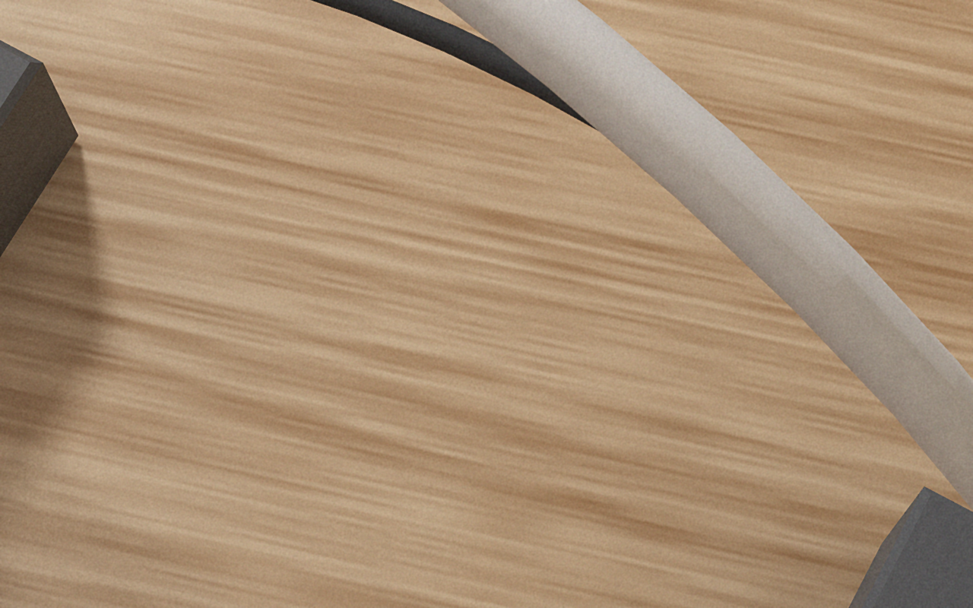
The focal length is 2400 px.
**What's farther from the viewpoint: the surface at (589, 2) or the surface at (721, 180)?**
surface at (589, 2)

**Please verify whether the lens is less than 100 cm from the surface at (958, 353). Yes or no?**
Yes.

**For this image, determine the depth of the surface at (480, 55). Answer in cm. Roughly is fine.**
45

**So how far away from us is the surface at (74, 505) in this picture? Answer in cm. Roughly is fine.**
59

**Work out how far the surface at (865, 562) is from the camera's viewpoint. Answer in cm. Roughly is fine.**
59

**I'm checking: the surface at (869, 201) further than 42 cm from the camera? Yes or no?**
Yes.

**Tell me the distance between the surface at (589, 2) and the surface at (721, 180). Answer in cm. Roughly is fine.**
31

